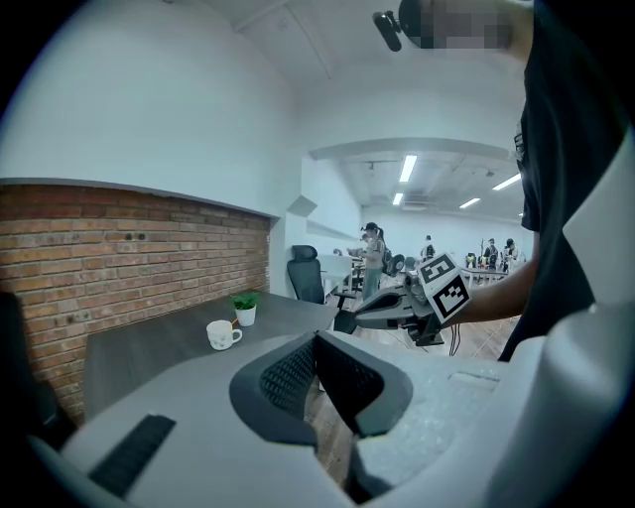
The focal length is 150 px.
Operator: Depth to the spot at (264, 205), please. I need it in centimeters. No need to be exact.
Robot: It's about 120 centimeters away.
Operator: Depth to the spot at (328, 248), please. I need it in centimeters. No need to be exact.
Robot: It's about 329 centimeters away.
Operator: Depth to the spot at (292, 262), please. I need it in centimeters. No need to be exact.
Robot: It's about 138 centimeters away.
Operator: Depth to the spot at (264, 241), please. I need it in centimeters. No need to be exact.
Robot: It's about 142 centimeters away.
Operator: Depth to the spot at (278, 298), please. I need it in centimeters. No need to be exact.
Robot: It's about 111 centimeters away.
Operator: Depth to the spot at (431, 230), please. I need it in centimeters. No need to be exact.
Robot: It's about 439 centimeters away.
